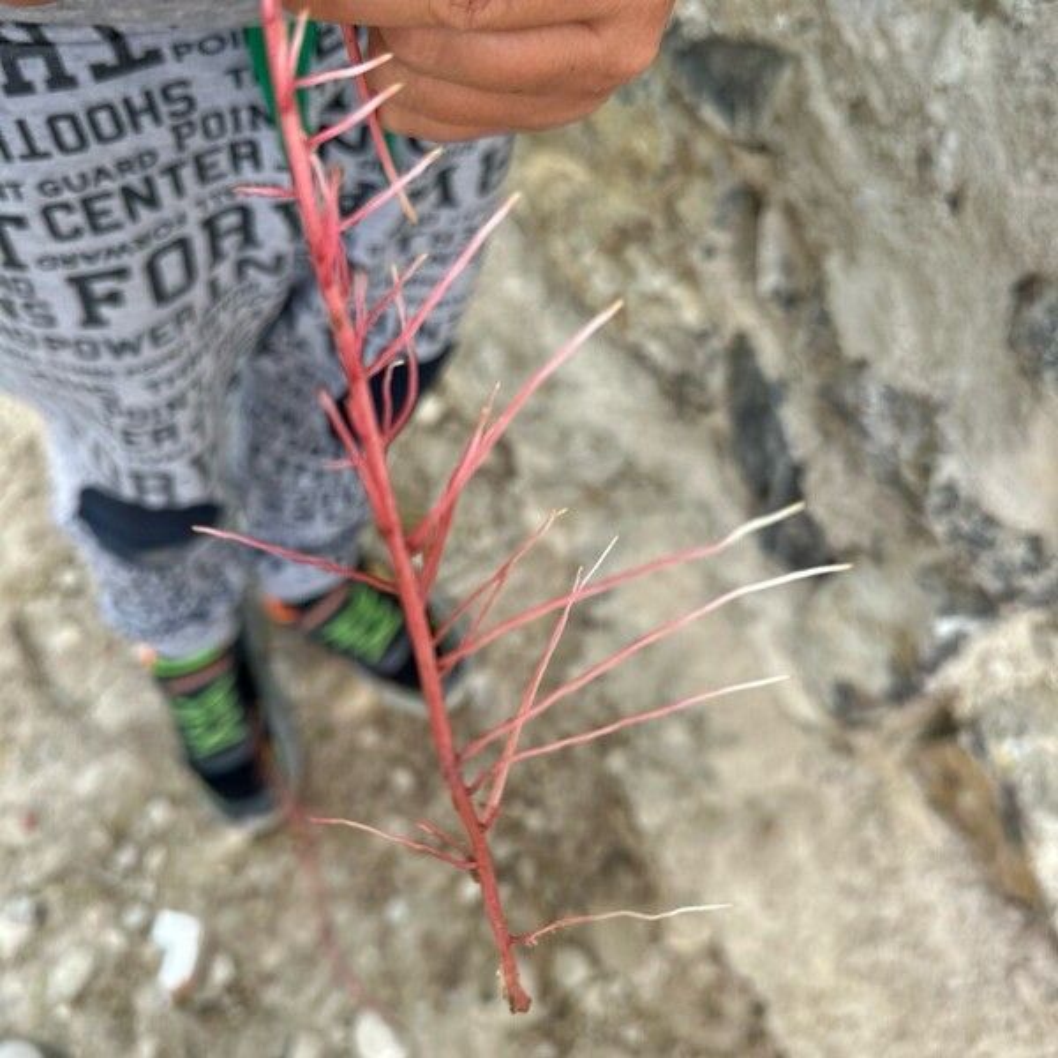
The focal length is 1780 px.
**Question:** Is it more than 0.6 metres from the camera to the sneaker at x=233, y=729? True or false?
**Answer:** true

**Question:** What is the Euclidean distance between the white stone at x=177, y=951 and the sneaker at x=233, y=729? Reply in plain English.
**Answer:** Somewhere around 0.18 metres.

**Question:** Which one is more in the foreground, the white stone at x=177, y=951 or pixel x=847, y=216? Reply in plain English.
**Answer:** Pixel x=847, y=216 is nearer the lens.

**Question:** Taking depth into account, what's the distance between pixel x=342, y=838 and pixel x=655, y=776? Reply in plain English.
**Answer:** approx 0.25 metres

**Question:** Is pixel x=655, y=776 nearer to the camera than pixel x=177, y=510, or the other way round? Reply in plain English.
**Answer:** Pixel x=177, y=510 is in front.

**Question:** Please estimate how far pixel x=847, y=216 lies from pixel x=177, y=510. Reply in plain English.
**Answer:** Somewhere around 0.47 metres.

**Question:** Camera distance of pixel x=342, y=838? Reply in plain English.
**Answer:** Around 1.42 metres.

